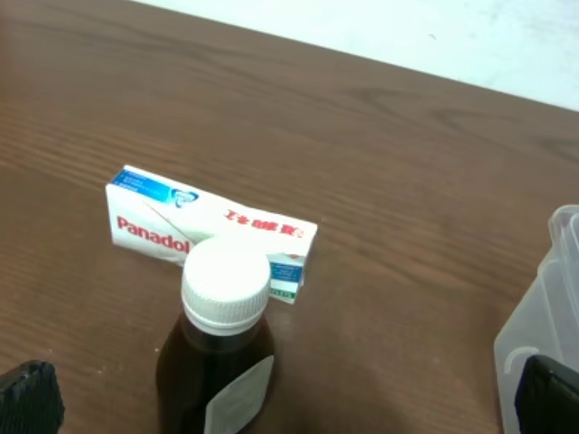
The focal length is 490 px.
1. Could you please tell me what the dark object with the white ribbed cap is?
A bottle.
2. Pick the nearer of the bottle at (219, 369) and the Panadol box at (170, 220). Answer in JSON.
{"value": "bottle"}
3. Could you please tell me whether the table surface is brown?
Yes, it is brown.
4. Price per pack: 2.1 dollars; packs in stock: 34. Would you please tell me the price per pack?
2.1 dollars.
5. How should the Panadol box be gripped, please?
Gently, to avoid crushing it.
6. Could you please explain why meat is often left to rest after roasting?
Resting helps the meat keep its juices when it is cut.
